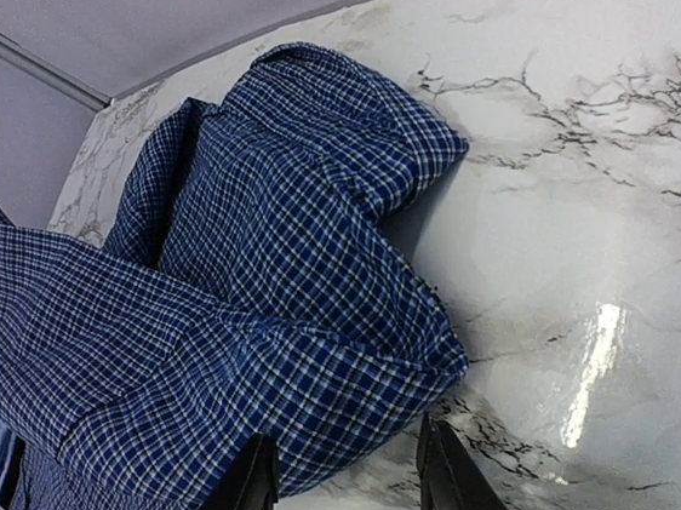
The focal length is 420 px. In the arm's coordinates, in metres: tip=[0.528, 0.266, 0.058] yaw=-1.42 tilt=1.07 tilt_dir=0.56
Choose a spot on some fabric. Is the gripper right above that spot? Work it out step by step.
Fabric: at (247, 304)
Spot straight below the gripper: (399, 447)
Offset right in the image ~ -0.068 m
Offset up in the image ~ 0.060 m
Image right, in the arm's axes = (cos(yaw), sin(yaw)) = (cos(-1.42), sin(-1.42)) = (0.150, -0.989)
Image up, in the arm's axes = (-sin(yaw), cos(yaw)) = (0.989, 0.150)
Move = offset right * image right + offset up * image up = -0.068 * (0.150, -0.989) + 0.060 * (0.989, 0.150) = (0.049, 0.076) m
Goal = tip + move = (0.528, 0.266) + (0.049, 0.076) = (0.577, 0.342) m
Length of the move = sqrt(0.049**2 + 0.076**2) = 0.090 m
Lined up (within 0.02 m)? 0.090 >= 0.02, so no
